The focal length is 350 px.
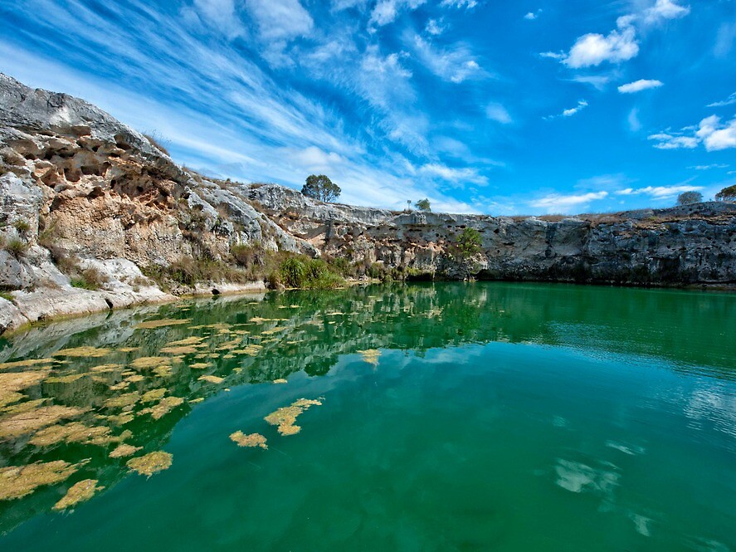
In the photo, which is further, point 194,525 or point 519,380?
point 519,380

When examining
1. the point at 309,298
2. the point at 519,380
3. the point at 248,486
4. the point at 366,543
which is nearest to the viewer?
the point at 366,543

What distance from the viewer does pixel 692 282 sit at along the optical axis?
130 feet

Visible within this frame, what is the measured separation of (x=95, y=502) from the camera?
359 centimetres

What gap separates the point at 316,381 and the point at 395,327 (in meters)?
6.62

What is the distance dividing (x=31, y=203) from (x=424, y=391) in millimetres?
16788

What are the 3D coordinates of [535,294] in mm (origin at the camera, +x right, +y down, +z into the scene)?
(14224, 1554, 29729)

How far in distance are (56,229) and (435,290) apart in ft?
90.6

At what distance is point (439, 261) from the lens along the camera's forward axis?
48322mm

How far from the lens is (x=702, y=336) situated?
1275cm

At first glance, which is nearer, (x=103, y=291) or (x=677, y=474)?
(x=677, y=474)

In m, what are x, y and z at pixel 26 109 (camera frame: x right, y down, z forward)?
(-14.63, -7.10, 14.53)

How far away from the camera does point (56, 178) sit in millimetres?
16220

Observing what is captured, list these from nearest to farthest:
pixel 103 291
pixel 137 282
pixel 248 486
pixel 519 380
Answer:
pixel 248 486, pixel 519 380, pixel 103 291, pixel 137 282

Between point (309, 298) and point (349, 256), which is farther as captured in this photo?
point (349, 256)

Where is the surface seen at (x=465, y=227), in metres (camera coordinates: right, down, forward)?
(13.55, -6.69, 48.39)

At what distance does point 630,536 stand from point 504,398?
335 centimetres

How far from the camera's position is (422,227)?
4784cm

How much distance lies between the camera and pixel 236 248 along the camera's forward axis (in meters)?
25.6

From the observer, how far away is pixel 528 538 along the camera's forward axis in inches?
130

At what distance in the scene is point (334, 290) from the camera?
29.3m

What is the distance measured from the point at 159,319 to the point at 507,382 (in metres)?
12.2

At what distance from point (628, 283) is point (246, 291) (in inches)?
1737
